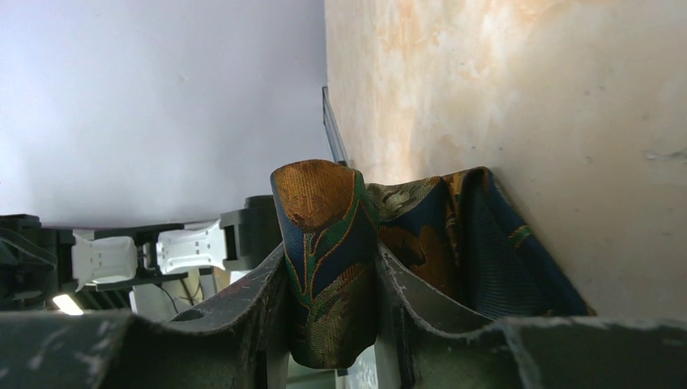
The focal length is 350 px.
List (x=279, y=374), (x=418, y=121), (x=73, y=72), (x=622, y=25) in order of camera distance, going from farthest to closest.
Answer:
(x=73, y=72) > (x=418, y=121) > (x=279, y=374) > (x=622, y=25)

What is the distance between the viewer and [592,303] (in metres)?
0.087

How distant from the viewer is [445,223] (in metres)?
0.140

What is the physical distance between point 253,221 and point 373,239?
280 millimetres

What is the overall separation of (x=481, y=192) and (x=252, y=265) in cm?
29.7

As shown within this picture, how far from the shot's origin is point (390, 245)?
13.8 cm

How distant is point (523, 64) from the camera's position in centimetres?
10.1

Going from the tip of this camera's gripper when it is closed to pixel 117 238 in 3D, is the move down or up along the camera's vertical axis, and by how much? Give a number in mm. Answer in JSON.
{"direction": "down", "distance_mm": 35}

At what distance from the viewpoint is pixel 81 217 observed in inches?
28.31

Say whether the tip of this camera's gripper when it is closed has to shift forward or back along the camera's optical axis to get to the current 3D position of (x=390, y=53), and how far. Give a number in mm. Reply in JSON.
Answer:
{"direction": "forward", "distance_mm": 74}

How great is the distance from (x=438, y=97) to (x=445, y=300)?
0.107m

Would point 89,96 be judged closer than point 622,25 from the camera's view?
No

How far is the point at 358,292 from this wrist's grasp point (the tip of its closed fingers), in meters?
0.040

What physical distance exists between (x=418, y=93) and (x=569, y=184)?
111 mm

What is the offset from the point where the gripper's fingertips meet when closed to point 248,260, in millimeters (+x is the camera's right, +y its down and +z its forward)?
(-99, 48, 227)

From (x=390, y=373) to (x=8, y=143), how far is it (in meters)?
0.789

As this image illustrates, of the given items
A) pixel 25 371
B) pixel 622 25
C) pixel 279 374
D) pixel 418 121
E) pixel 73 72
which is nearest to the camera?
pixel 25 371

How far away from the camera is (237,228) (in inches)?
15.23

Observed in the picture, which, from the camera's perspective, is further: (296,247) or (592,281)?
(296,247)

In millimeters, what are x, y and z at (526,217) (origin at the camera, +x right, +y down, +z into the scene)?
(57, 7, 109)

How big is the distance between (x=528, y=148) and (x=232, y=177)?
0.684 meters

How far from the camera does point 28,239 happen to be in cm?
29.3

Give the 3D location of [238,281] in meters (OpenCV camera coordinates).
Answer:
(-0.029, 0.023, 0.096)

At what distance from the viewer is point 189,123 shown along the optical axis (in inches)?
24.92

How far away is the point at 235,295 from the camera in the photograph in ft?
0.281

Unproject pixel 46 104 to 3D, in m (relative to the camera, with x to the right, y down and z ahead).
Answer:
(-0.488, -0.151, 0.568)
